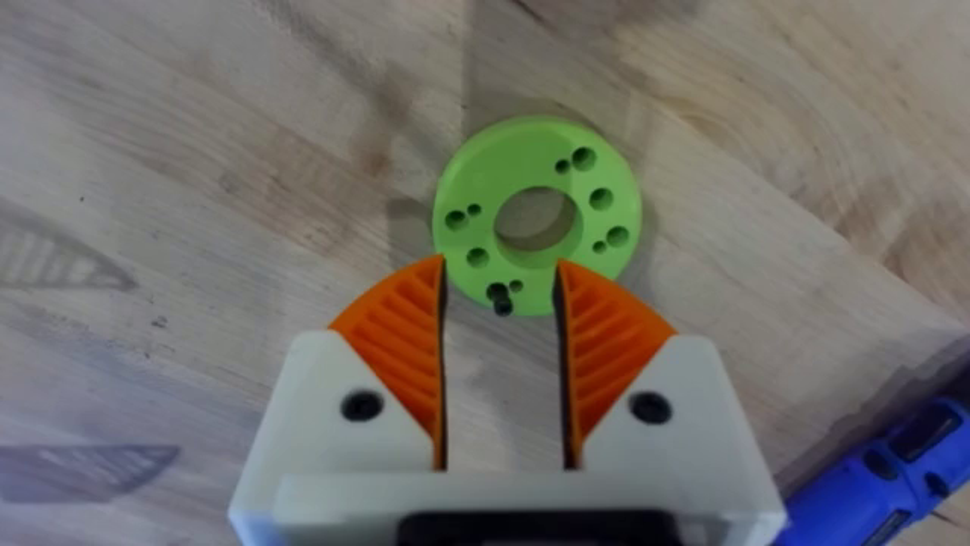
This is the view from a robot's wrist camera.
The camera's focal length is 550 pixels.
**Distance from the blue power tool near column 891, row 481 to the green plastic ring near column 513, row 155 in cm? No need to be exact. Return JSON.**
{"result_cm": 27}

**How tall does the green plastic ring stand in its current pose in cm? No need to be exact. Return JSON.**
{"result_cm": 2}

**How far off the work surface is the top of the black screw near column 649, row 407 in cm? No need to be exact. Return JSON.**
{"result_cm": 17}

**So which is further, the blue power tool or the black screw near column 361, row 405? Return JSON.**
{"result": "blue power tool"}

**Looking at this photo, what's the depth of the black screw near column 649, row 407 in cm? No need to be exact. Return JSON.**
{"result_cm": 9}

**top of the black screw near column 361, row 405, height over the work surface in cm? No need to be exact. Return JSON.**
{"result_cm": 17}

